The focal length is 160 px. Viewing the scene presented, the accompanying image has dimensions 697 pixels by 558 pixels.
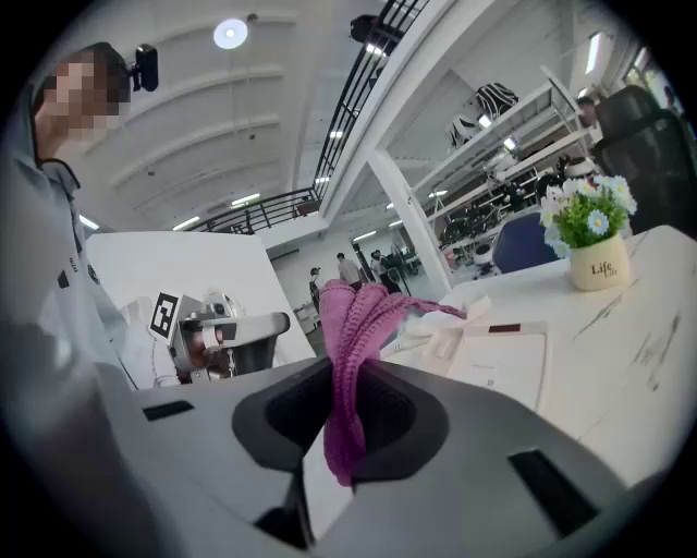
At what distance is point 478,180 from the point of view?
13.978 feet

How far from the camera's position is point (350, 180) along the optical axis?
2.637 meters

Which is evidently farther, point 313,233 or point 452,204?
point 313,233

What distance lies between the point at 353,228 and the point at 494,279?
494.8cm

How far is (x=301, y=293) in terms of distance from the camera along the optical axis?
469.8 centimetres

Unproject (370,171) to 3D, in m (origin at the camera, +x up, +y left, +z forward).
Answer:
(1.765, -0.405, 2.486)

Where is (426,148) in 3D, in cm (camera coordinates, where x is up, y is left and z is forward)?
(256.7, -159.8, 263.0)

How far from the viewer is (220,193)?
5180mm

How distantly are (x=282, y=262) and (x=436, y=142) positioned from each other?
4782 mm

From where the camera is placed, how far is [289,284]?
4623 millimetres

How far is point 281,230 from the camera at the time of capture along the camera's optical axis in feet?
12.638

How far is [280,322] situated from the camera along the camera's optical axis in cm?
18.4

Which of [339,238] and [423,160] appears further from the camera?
[339,238]

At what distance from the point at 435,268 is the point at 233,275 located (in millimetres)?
2690

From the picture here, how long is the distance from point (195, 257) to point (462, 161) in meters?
3.603

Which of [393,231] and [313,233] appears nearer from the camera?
[313,233]

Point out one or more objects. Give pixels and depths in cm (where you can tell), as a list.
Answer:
- phone (503, 362)
- cloth (351, 350): 8.8 cm

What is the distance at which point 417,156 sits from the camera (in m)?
2.855
